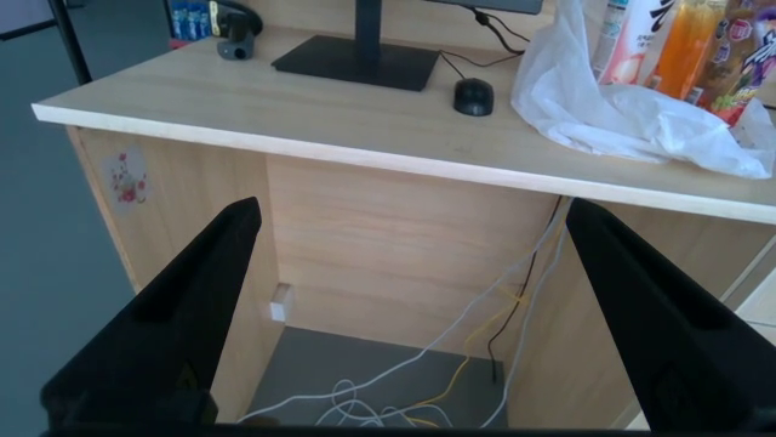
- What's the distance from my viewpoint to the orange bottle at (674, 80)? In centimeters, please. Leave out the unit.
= 51.4
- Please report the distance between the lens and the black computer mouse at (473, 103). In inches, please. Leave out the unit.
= 20.0
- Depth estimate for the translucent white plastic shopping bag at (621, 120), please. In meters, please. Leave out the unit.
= 0.421
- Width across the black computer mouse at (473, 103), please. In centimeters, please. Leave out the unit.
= 5.0
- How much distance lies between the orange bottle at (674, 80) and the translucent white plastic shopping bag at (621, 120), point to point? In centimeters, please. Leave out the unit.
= 17.2
